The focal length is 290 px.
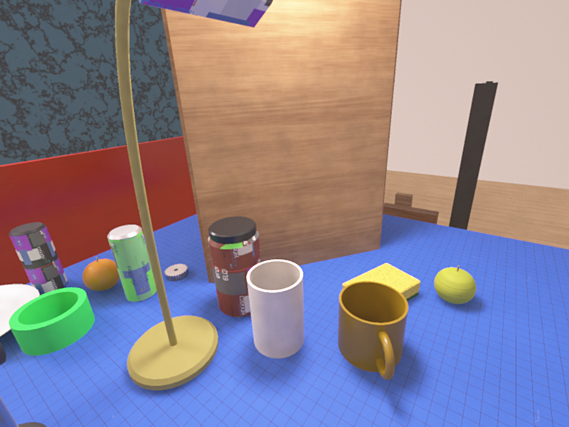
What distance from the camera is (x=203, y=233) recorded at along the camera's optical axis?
0.530 meters

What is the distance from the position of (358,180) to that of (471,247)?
314mm

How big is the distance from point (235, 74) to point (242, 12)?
271mm

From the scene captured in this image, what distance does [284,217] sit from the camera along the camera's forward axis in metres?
0.563

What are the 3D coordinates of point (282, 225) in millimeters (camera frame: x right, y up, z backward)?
(-3, -23, -568)

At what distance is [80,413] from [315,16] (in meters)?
0.625

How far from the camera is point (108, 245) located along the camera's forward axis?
0.999 meters

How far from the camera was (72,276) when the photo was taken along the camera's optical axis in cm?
61.6

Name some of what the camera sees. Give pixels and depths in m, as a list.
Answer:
- jar (233, 262): 0.432 m
- mug (277, 307): 0.367 m
- can (132, 262): 0.494 m

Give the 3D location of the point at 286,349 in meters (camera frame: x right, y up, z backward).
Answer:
(0.003, -0.185, -0.397)

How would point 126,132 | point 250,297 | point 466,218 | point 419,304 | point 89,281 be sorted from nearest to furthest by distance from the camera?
point 126,132
point 250,297
point 419,304
point 89,281
point 466,218

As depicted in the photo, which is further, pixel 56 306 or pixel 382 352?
pixel 56 306

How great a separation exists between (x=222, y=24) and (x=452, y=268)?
525 millimetres

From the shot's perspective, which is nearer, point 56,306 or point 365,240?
point 56,306

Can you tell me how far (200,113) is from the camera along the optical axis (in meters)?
0.456

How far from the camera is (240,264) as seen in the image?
435mm

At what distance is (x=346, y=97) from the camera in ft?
1.686

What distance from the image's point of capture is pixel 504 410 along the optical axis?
0.323 meters
